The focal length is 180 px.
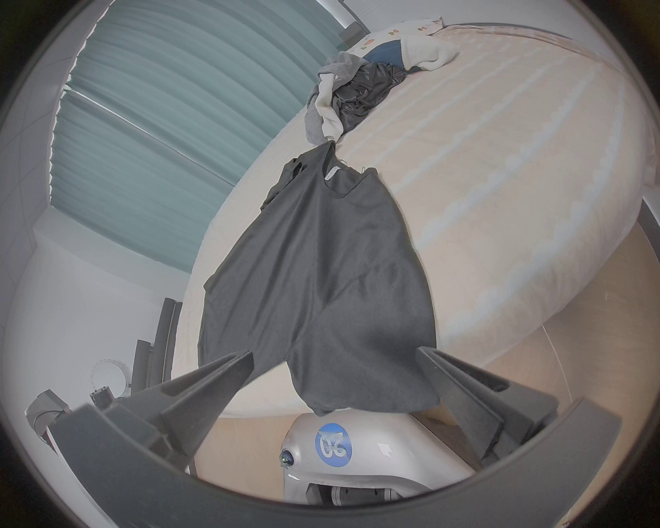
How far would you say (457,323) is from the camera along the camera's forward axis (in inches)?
4.43

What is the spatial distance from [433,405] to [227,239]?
0.74 m

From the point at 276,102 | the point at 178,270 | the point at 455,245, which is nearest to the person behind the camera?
the point at 455,245

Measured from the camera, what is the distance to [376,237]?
0.18 metres

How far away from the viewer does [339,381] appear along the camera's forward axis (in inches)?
5.81

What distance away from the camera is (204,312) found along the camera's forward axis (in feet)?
1.64

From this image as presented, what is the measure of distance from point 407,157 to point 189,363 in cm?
83.3

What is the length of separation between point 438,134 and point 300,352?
1.053 feet

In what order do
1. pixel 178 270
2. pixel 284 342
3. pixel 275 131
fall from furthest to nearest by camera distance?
pixel 178 270 > pixel 275 131 > pixel 284 342

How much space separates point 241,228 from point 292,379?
509mm

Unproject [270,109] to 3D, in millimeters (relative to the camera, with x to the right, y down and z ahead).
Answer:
(-491, -1283, 1147)

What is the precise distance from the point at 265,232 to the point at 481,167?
38.8 centimetres

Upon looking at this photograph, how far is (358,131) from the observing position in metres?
0.31

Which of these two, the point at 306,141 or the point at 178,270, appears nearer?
the point at 306,141

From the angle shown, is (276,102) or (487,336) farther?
(276,102)

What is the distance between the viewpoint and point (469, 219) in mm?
126

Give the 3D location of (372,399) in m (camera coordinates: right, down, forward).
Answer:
(0.036, 0.112, 0.124)

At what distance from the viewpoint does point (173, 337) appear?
165.5cm

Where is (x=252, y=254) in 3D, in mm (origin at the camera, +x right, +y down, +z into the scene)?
(-174, -21, 385)

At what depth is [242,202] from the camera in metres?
0.72

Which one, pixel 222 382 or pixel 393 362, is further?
pixel 393 362

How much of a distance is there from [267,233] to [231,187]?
1630mm

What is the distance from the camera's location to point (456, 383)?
5.2 cm
